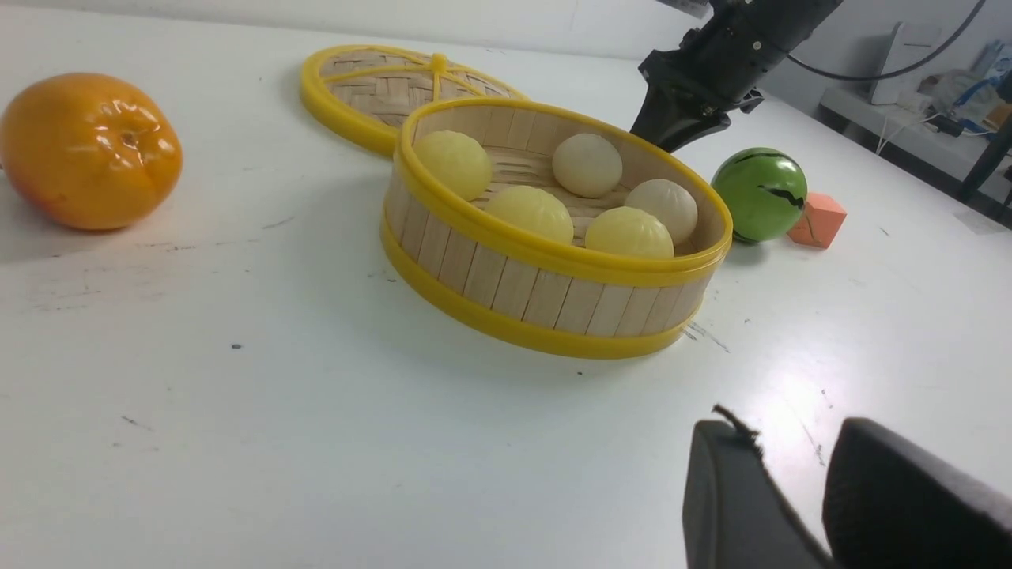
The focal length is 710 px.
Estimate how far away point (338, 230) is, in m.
0.45
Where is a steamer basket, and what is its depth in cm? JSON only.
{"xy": [555, 260], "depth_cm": 37.2}
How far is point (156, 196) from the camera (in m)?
0.37
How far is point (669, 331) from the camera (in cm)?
43.2
